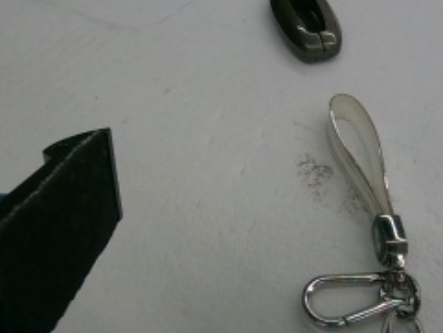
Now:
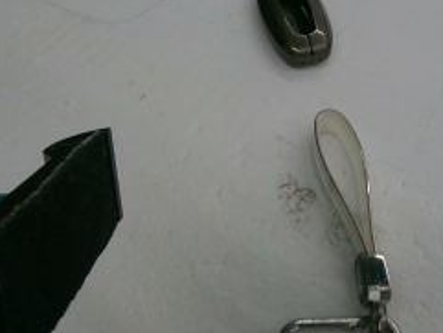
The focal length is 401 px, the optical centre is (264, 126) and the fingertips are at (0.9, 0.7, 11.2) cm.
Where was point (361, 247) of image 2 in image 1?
[379, 210]
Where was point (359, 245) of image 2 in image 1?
[376, 210]
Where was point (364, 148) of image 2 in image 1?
[377, 128]
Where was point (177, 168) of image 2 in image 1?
[202, 151]
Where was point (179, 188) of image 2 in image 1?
[204, 168]
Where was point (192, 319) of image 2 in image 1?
[222, 278]
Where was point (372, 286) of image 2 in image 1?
[389, 241]
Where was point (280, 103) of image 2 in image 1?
[295, 94]
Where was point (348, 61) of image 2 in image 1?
[357, 57]
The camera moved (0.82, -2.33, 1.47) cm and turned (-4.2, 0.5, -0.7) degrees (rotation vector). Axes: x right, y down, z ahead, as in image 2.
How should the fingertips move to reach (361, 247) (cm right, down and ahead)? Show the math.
In image 1: (379, 210)
Lens distortion: small
Corrected for the turn = (379, 210) rotated by (4.2, -0.5, 0.7) degrees = (373, 181)
Disparity in y = 181 - 247 = -66 px
Pixels from centre = 181 - 126 = 55 px
Depth = (focal length * move down - pixels from centre * move ahead) / disparity = (401 * (-2.33) - 55 * 1.47) / (-66) = (-934.33 - 80.85) / (-66) = -1015.18 / (-66) = 15.4 cm
Right of the camera = (x - centre x) * depth / focal length = (361 - 264) * 15.4 / 401 = 3.7 cm
Down from the camera = (y - centre y) * depth / focal length = (247 - 126) * 15.4 / 401 = 4.6 cm
From the fingertips = (right, down, depth) - fingertips = (3.7, 4.6, 15.4) - (0.9, 0.7, 11.2) = (2.8, 3.9, 4.2) cm
Between the fingers? no
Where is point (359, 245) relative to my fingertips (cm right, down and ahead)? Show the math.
In image 1: (376, 210)
Lens distortion: small
Corrected for the turn = (376, 210) rotated by (4.2, -0.5, 0.7) degrees = (370, 181)
Disparity in y = 181 - 245 = -64 px
Pixels from centre = 181 - 126 = 55 px
Depth = (focal length * move down - pixels from centre * move ahead) / disparity = (401 * (-2.33) - 55 * 1.47) / (-64) = (-934.33 - 80.85) / (-64) = -1015.18 / (-64) = 15.9 cm
Right of the camera = (x - centre x) * depth / focal length = (359 - 264) * 15.9 / 401 = 3.8 cm
Down from the camera = (y - centre y) * depth / focal length = (245 - 126) * 15.9 / 401 = 4.7 cm
From the fingertips = (right, down, depth) - fingertips = (3.8, 4.7, 15.9) - (0.9, 0.7, 11.2) = (2.9, 4.0, 4.7) cm
Between the fingers? no
